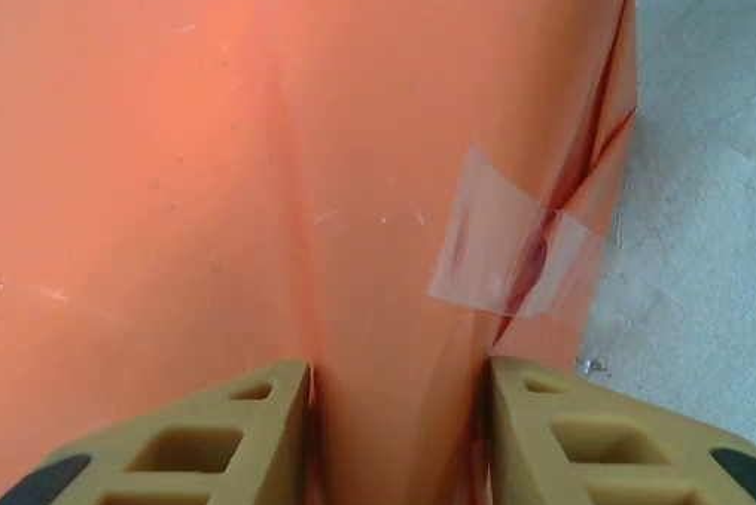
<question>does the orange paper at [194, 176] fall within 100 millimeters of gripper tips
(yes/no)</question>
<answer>yes</answer>
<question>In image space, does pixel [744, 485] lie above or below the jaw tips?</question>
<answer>below</answer>
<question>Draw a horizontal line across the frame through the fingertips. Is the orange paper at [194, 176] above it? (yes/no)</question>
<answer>yes</answer>
